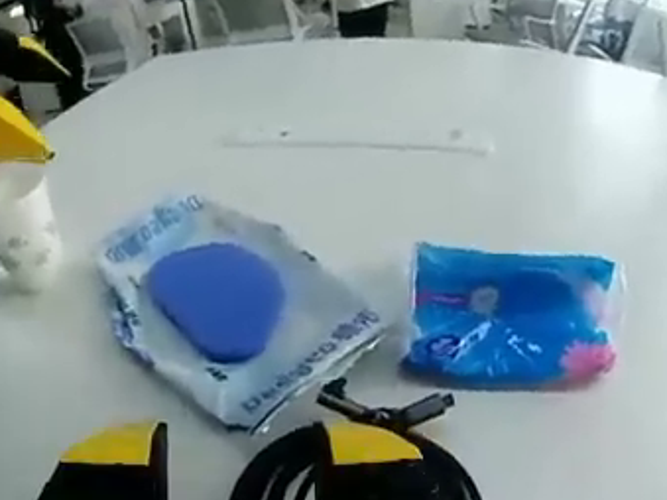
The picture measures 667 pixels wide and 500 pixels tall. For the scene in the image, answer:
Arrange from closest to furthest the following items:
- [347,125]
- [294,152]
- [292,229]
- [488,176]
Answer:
1. [292,229]
2. [488,176]
3. [294,152]
4. [347,125]

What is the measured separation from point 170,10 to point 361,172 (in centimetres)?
347.0

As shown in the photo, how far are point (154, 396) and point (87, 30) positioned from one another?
9.943 ft

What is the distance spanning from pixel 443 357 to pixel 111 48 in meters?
2.976

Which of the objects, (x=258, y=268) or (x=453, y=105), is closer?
(x=258, y=268)

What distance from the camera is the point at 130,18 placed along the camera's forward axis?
2243 millimetres

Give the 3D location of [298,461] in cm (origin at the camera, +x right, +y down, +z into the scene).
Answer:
(-1.2, 9.2, 16.4)

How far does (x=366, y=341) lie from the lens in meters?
0.215

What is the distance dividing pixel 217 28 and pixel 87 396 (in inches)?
93.68

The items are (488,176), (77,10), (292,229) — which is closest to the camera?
(292,229)

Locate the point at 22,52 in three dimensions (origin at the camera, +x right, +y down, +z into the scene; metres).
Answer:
(-0.185, -0.126, 0.182)

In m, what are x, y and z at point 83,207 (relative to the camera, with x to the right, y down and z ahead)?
(-0.256, -0.045, 0.374)

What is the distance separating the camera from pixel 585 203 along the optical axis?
1.099 feet

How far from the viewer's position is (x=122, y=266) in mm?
279

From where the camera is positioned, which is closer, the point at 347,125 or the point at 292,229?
the point at 292,229

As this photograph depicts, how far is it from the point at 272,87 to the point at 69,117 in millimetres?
403

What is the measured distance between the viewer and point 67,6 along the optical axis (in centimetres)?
234.8

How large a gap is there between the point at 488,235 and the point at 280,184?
0.631ft

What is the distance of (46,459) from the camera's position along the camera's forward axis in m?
0.167

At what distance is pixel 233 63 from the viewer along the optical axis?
0.786 m

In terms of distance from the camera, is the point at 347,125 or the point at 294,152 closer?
the point at 294,152

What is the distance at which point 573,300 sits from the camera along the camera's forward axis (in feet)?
0.711

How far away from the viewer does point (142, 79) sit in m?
0.785
